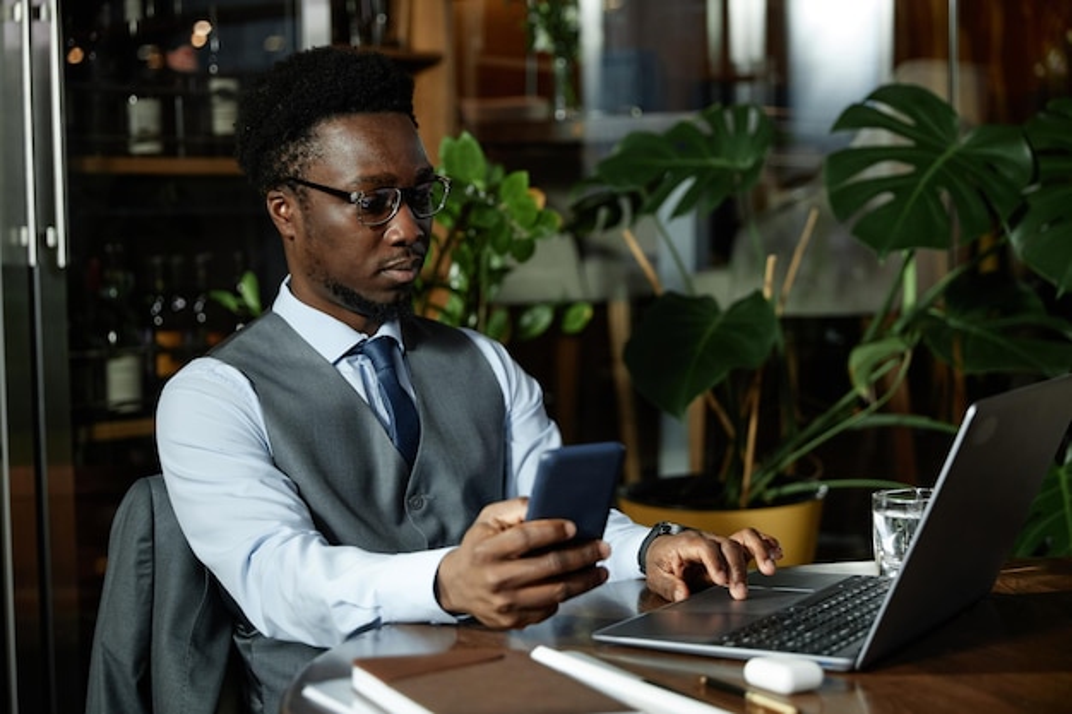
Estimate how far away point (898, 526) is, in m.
1.591
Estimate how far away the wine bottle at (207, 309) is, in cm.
356.1
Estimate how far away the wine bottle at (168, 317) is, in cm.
349.4
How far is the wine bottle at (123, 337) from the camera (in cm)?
337.3
